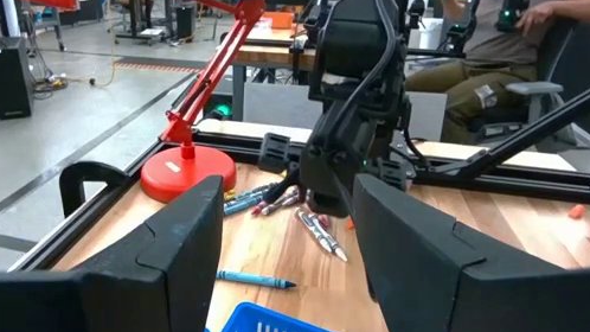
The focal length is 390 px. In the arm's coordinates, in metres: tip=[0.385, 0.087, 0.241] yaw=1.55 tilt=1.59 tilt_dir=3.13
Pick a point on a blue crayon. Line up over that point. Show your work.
Blue crayon: at (231, 276)
Going straight down, the gripper lands: below the image
Gap right in the image: about -0.034 m
Gap up in the image: about 0.243 m
Image right, in the arm's axes = (cos(yaw), sin(yaw)) = (cos(1.55), sin(1.55)) = (0.021, 1.000)
Image up, in the arm's axes = (-sin(yaw), cos(yaw)) = (-1.000, 0.021)
Move = gap right * image right + gap up * image up = -0.034 * (0.021, 1.000) + 0.243 * (-1.000, 0.021) = (-0.244, -0.029) m
Target = tip + move = (0.385, 0.087) + (-0.244, -0.029) = (0.141, 0.058) m
Distance to move = sqrt((-0.244)^2 + (-0.029)^2) = 0.246 m
Lined up to begin with (within 0.02 m)? 0.246 >= 0.02, so no
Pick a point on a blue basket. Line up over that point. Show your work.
Blue basket: at (255, 314)
Going straight down, the gripper lands: below the image
Gap right in the image: about -0.008 m
Gap up in the image: about 0.149 m
Image right, in the arm's axes = (cos(yaw), sin(yaw)) = (cos(1.55), sin(1.55)) = (0.021, 1.000)
Image up, in the arm's axes = (-sin(yaw), cos(yaw)) = (-1.000, 0.021)
Move = gap right * image right + gap up * image up = -0.008 * (0.021, 1.000) + 0.149 * (-1.000, 0.021) = (-0.149, -0.005) m
Target = tip + move = (0.385, 0.087) + (-0.149, -0.005) = (0.236, 0.082) m
Distance to move = sqrt((-0.149)^2 + (-0.005)^2) = 0.149 m
Lined up to begin with (within 0.02 m)? 0.149 >= 0.02, so no
